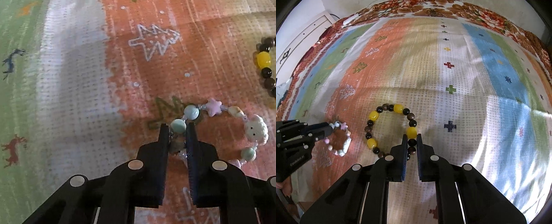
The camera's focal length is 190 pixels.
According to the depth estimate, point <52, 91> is 0.142 meters from the camera.
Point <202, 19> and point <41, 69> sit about 0.150 meters from each other.
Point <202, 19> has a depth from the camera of 0.144 meters.
